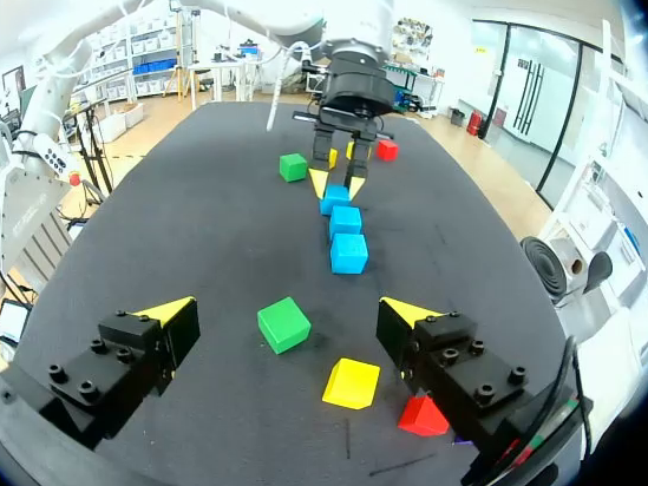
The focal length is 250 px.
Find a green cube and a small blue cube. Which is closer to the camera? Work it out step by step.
Green cube: pixel (282, 322), depth ~ 17.0 cm
Small blue cube: pixel (348, 247), depth ~ 23.6 cm
Compare the depths: 17.0 < 23.6
Closer to the camera: green cube
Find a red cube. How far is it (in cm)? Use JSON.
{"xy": [421, 408], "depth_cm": 11.5}
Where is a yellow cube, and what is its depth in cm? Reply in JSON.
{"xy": [351, 388], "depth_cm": 13.1}
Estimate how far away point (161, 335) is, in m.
0.07
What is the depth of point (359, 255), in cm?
22.9
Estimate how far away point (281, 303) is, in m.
0.18
